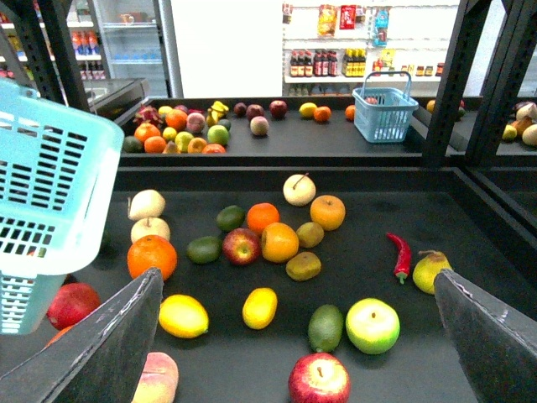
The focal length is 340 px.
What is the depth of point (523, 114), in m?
1.404
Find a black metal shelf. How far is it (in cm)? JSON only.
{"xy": [369, 210], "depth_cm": 89.7}
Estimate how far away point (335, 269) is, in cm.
70.4
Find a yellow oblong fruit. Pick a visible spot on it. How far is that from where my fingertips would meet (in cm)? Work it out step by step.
Where the fingertips would meet: at (294, 280), depth ≈ 10.0 cm
Yellow oblong fruit: at (261, 307), depth ≈ 56.7 cm
Forward = object depth - fingertip depth = 56.7 - 10.0 = 46.7 cm
Right of the fingertips ≈ -2.0 cm
Down from the fingertips ≈ 15.1 cm
Total distance = √(forward² + right² + down²) = √(46.7² + (-2.0)² + 15.1²) = 49.1 cm
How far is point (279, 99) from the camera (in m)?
1.791
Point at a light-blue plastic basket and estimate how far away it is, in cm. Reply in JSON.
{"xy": [50, 184], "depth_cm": 53.6}
